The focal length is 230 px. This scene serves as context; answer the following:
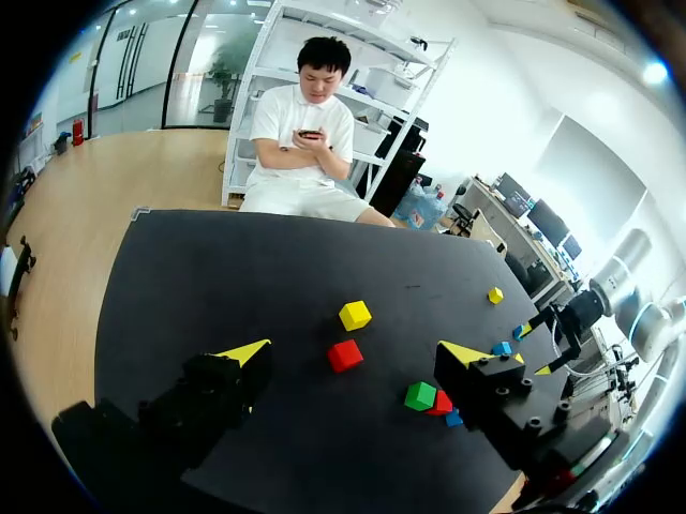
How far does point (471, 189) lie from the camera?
2783mm

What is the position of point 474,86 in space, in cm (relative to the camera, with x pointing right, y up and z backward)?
(134.0, 194.7, -165.6)

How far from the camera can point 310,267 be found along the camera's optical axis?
368mm

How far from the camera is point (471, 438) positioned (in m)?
0.244

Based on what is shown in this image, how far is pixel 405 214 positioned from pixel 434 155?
82.7 cm

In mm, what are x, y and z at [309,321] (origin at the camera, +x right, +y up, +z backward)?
(-61, -83, -299)

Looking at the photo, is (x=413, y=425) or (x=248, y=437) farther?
(x=413, y=425)

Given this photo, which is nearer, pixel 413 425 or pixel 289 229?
pixel 413 425

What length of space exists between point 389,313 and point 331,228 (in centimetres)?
20.9

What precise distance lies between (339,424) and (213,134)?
3.196 meters

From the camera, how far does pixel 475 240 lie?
2.644 feet

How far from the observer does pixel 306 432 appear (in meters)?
0.196

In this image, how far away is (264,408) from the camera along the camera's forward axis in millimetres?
196

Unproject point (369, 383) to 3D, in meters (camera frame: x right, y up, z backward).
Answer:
(0.021, -0.163, -0.269)

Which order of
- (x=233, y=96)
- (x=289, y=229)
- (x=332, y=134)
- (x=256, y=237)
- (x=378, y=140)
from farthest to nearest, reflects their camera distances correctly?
(x=233, y=96), (x=378, y=140), (x=332, y=134), (x=289, y=229), (x=256, y=237)

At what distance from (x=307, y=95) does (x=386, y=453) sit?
3.441 ft

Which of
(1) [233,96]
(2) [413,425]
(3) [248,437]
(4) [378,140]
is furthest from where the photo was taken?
(1) [233,96]

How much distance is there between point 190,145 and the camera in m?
1.814

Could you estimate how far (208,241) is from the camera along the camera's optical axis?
308mm

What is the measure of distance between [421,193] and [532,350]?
6.120 ft

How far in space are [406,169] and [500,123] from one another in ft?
5.721

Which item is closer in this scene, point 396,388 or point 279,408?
point 279,408

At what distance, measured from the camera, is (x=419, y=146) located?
1764 millimetres
